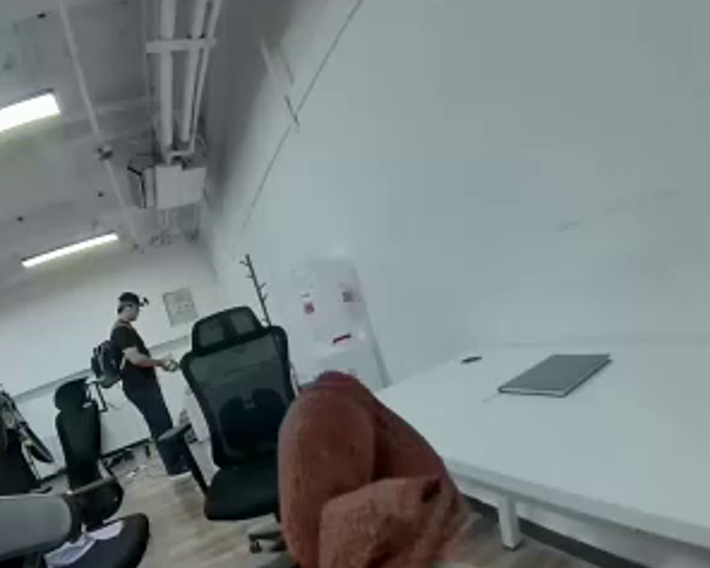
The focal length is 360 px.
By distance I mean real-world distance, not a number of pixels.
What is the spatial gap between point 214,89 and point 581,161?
3432mm

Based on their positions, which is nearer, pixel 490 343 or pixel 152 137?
pixel 490 343

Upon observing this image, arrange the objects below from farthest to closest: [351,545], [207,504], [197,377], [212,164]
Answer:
[212,164]
[197,377]
[207,504]
[351,545]

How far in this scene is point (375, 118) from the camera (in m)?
1.559

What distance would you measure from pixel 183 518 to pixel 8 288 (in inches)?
176.90

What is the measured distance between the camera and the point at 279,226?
2762 mm

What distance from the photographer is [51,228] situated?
13.170 feet

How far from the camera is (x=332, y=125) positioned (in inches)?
73.32

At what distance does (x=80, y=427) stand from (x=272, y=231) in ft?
6.445

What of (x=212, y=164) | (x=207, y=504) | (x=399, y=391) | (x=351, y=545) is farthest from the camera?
(x=212, y=164)

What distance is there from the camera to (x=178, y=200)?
4158mm

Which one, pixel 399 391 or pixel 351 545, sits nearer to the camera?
pixel 351 545

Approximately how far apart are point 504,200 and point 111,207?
5002mm

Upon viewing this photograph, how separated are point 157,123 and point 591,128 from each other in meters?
3.503

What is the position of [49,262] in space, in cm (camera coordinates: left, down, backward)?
(429.8, -54.2, -430.3)

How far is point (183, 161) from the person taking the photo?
11.752ft

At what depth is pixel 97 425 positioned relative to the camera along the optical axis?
6.043ft

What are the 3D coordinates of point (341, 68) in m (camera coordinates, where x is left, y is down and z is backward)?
(0.050, -1.017, -1.670)

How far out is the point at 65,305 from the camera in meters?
4.259

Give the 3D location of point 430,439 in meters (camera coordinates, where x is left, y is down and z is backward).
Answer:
(-0.138, 0.270, -0.596)

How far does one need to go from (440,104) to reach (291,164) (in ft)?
4.338

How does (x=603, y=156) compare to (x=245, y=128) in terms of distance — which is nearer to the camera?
(x=603, y=156)

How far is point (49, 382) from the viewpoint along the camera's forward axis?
392.4cm
